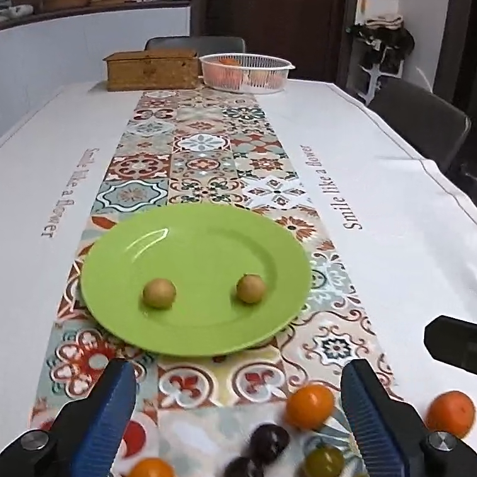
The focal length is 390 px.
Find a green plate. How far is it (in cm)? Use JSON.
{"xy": [195, 326], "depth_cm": 32.2}
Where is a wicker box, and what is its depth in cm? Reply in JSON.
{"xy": [152, 70], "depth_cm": 93.2}
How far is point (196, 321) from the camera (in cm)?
33.0
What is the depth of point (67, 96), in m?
0.938
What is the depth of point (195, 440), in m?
0.248
